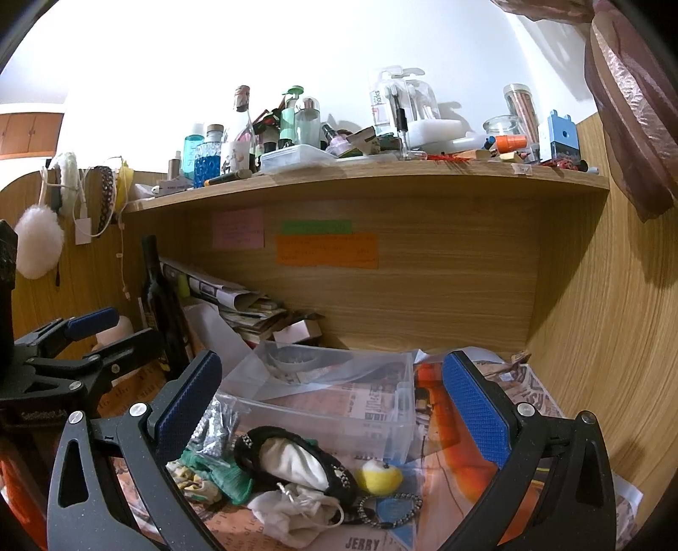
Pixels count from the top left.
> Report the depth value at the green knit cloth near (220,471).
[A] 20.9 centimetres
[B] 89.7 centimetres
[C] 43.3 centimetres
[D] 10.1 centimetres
A
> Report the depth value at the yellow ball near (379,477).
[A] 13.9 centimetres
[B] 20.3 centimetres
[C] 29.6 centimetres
B
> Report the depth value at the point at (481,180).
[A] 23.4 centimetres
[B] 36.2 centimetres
A
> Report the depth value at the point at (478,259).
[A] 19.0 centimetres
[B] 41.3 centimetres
B
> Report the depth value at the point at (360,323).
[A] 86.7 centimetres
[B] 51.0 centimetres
B
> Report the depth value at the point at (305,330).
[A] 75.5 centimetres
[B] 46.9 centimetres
B
